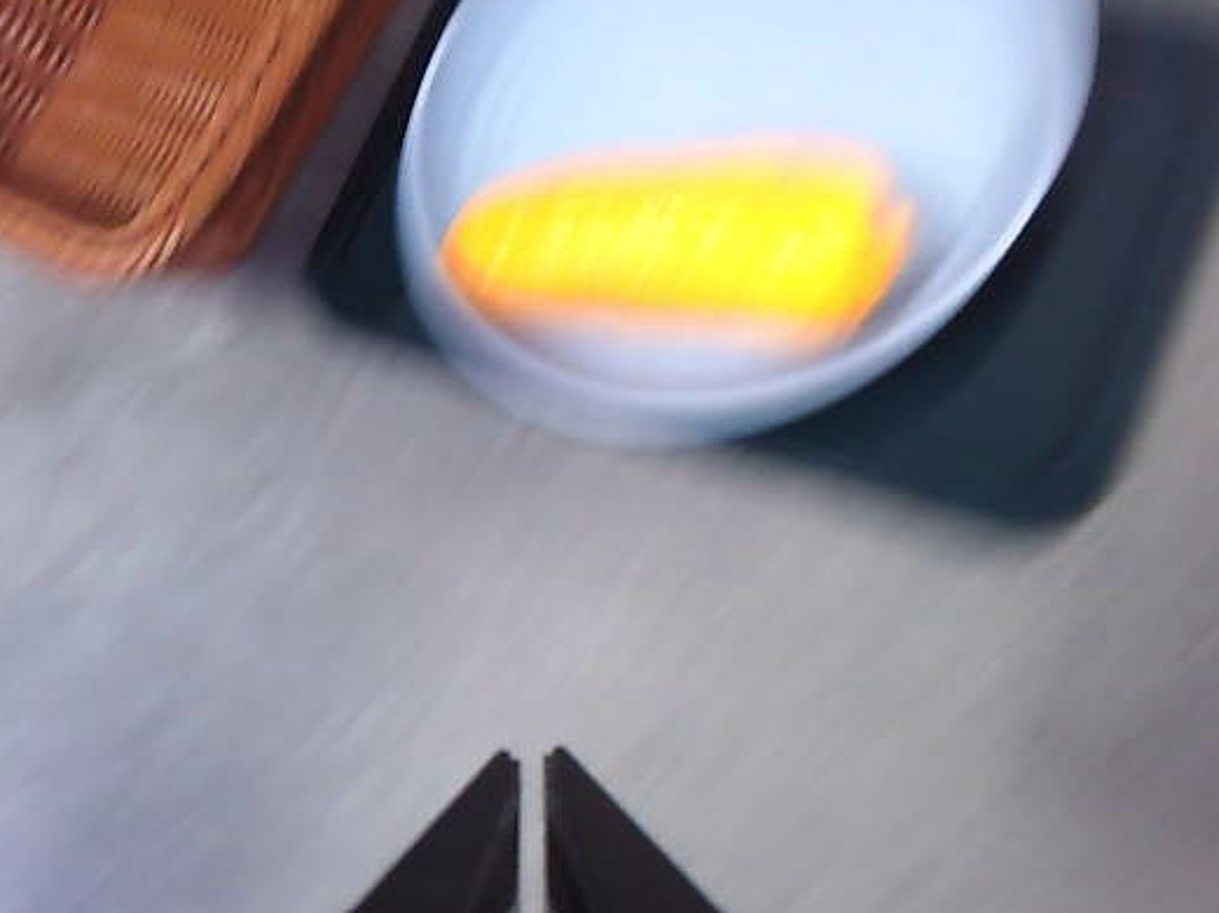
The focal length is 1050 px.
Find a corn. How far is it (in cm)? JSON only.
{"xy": [775, 244], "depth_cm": 27.6}
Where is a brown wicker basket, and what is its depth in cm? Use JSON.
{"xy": [120, 120], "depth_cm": 43.1}
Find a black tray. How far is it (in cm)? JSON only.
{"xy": [1004, 420], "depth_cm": 28.7}
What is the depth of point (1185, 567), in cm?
26.5
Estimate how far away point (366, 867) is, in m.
0.31
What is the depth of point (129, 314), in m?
0.41
